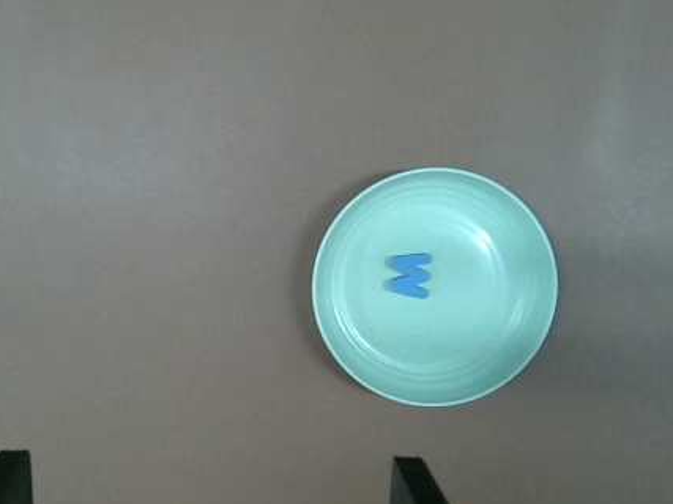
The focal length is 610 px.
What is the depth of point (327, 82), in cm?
52.4
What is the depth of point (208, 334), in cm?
54.9
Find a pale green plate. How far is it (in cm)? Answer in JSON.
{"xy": [437, 271], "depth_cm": 52.3}
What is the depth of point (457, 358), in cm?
52.5
